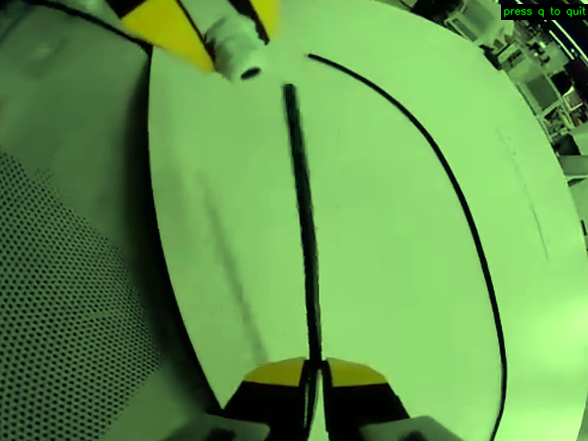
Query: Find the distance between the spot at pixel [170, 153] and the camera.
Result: 0.189 m
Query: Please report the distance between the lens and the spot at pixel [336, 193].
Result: 0.212 m
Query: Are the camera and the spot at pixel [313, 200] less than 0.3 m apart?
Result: Yes
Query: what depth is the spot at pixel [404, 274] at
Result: 0.203 m
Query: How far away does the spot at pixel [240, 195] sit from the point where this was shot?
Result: 0.192 m
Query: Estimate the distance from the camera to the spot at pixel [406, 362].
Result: 0.176 m
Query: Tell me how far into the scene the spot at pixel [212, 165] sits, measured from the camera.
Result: 0.194 m
